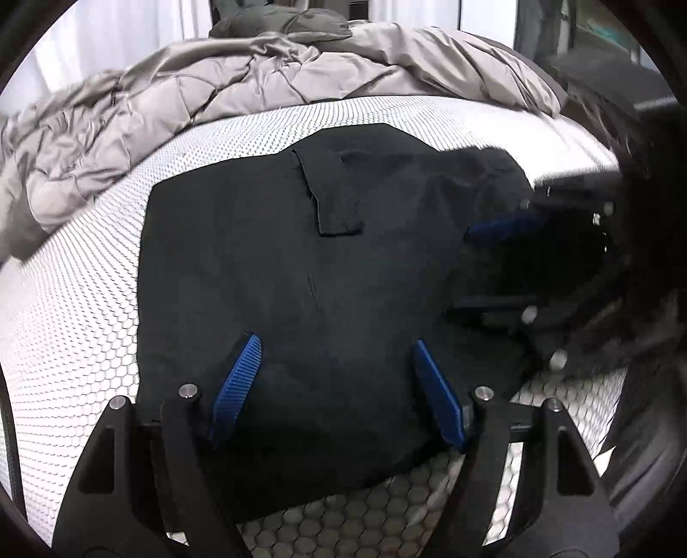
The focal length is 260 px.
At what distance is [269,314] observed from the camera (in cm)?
15.5

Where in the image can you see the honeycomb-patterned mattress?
(77, 326)

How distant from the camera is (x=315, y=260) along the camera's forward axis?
0.177 meters

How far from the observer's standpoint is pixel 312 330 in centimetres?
14.9

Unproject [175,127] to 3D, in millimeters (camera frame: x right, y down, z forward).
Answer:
(-353, -326, 442)

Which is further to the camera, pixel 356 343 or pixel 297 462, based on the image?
pixel 356 343

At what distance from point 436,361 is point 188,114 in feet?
2.104

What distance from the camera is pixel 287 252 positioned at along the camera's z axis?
18.2 cm

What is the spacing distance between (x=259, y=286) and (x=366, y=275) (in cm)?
6.9

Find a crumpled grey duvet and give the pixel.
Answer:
[241, 86]

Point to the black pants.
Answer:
(301,275)

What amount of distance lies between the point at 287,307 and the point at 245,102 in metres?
0.524

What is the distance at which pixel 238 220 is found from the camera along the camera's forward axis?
19.8 cm

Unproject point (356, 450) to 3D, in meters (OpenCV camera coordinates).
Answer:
(0.010, 0.084, 0.108)

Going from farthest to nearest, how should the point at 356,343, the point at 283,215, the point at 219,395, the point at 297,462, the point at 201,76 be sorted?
the point at 201,76 > the point at 283,215 > the point at 356,343 > the point at 297,462 > the point at 219,395

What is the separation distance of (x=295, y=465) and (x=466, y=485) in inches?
3.55

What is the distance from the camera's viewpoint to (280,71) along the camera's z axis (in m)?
0.455

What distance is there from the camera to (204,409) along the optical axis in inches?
2.64

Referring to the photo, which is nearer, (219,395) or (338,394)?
(219,395)

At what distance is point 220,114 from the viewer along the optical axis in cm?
46.6
